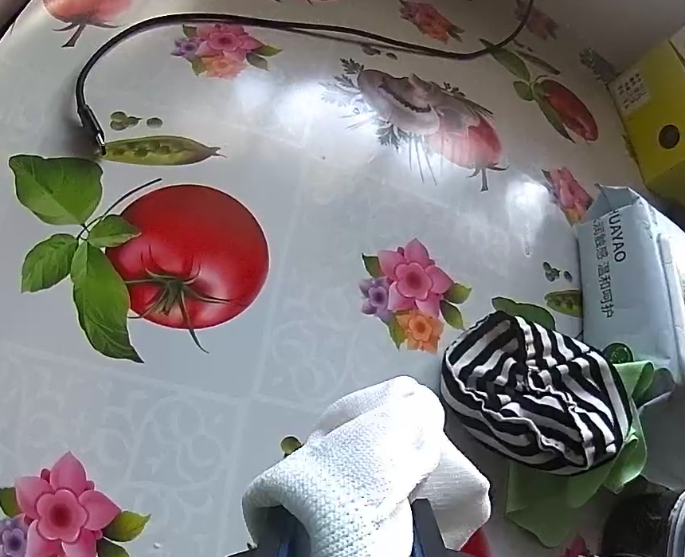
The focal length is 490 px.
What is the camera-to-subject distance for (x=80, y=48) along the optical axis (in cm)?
21.4

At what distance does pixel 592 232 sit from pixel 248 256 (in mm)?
212

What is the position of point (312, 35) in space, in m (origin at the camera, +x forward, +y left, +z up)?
(0.289, 0.019, 0.159)

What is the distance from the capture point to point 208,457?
0.168 metres

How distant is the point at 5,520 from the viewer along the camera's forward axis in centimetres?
13.0

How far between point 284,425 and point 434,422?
0.272ft

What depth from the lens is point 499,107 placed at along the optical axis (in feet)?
1.097

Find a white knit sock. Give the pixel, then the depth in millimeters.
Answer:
(365, 484), 95 millimeters

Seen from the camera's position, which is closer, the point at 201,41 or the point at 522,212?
the point at 201,41

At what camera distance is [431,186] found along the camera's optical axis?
268 mm

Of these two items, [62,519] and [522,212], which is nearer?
[62,519]

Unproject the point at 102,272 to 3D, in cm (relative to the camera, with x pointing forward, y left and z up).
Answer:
(18.2, 9.6, 0.6)

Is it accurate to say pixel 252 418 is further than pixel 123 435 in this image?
Yes

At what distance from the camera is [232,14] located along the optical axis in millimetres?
268

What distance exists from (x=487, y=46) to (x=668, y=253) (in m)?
0.233

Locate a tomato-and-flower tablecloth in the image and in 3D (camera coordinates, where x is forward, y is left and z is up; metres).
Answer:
[268,237], at (0.216, 0.033, 0.019)

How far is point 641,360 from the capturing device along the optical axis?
0.219 meters

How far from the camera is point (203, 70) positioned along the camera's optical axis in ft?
0.800

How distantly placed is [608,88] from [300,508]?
1.789 feet
